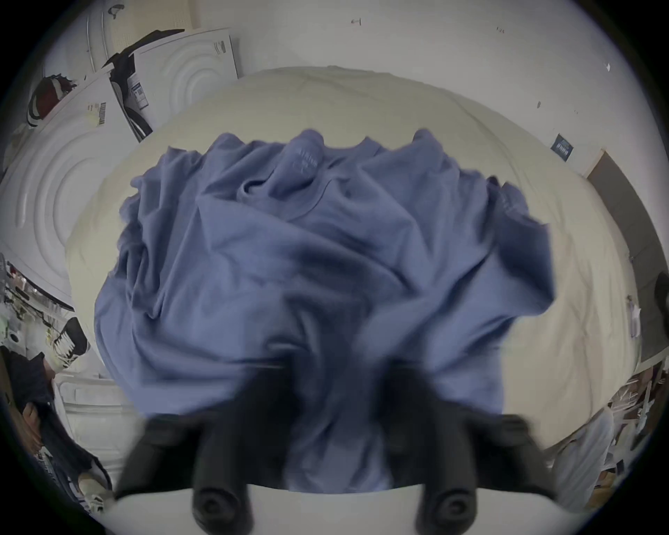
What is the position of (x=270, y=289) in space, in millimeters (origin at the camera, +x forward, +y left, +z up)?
(145, 49, -16)

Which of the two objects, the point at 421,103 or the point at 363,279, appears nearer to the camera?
the point at 363,279

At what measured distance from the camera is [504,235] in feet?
0.558

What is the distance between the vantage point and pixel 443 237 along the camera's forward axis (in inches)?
6.15

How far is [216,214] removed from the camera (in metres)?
0.159

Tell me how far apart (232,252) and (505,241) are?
11.20 inches

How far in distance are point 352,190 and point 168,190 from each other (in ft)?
0.648

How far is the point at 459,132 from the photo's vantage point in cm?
25.5

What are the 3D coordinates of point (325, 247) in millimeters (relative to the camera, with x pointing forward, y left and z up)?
(157, 8, 17)

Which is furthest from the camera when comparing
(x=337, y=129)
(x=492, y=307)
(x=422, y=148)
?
(x=337, y=129)

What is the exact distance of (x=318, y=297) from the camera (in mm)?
146

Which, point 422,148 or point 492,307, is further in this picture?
point 422,148

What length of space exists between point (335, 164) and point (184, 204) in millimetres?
166

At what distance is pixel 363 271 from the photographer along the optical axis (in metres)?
0.157

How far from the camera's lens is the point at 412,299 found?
0.148 m

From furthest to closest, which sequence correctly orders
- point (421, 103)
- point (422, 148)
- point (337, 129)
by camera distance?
point (421, 103)
point (337, 129)
point (422, 148)

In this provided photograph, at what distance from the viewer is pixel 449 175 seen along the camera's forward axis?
19.0 centimetres

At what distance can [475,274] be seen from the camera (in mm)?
161

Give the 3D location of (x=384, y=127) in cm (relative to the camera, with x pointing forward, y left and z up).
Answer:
(23.3, -7.1, 20.3)

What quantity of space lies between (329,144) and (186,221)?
0.592ft

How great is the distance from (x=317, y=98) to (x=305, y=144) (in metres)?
0.260

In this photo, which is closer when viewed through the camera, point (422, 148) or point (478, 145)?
point (422, 148)

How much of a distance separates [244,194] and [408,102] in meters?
0.411
